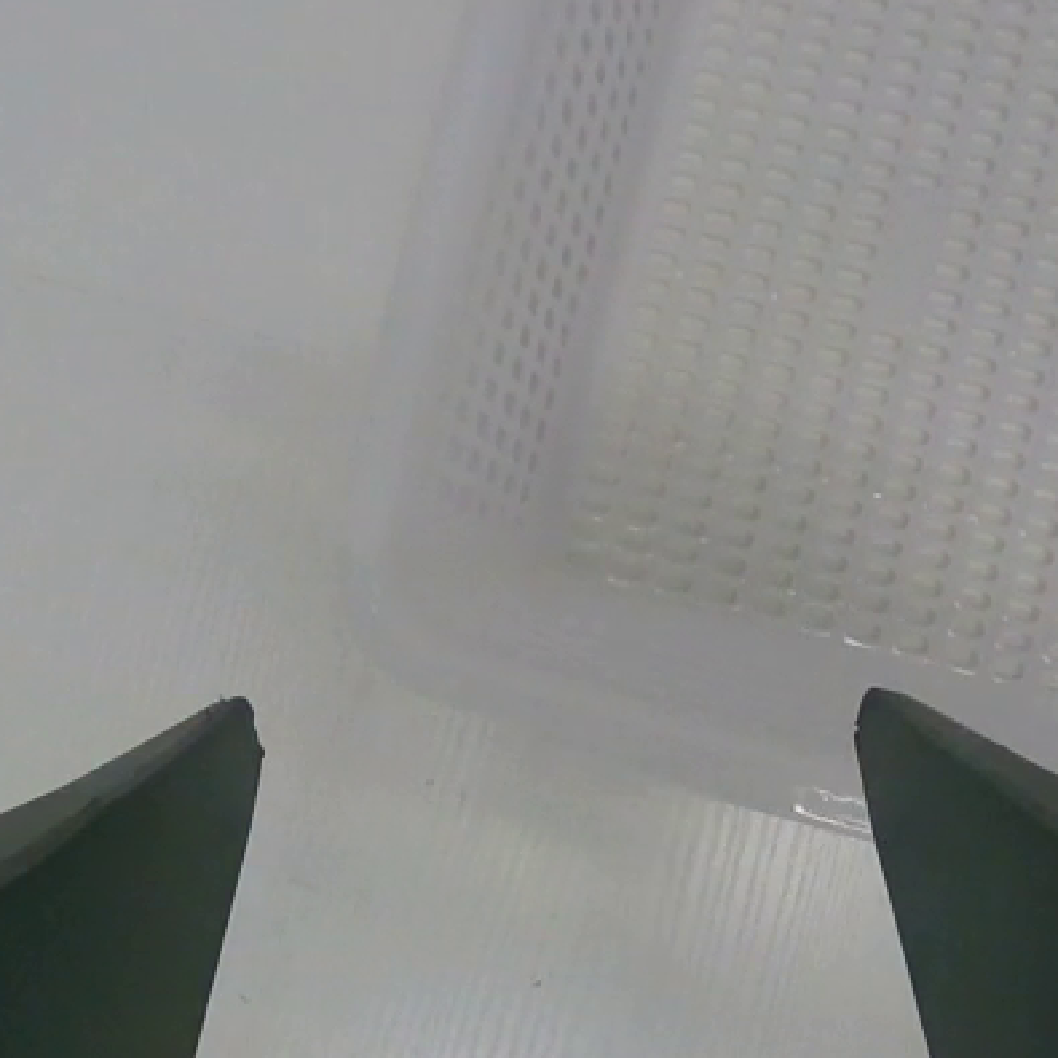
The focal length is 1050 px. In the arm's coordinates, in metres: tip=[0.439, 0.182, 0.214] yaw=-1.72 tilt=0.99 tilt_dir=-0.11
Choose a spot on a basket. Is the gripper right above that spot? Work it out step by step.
Basket: pixel (917, 320)
Where the gripper would land: (588, 712)
Gap right in the picture ~ 0.112 m
Gap up in the picture ~ 0.137 m
Picture right, in the arm's axes = (cos(yaw), sin(yaw)) = (cos(-1.72), sin(-1.72)) = (-0.149, -0.989)
Picture up, in the arm's axes = (-sin(yaw), cos(yaw)) = (0.989, -0.149)
Move = gap right * picture right + gap up * picture up = 0.112 * (-0.149, -0.989) + 0.137 * (0.989, -0.149) = (0.119, -0.131) m
Target = tip + move = (0.439, 0.182) + (0.119, -0.131) = (0.558, 0.051) m
Distance to move = sqrt(0.119**2 + (-0.131)**2) = 0.177 m
Lined up (within 0.02 m)? 0.177 >= 0.02, so no
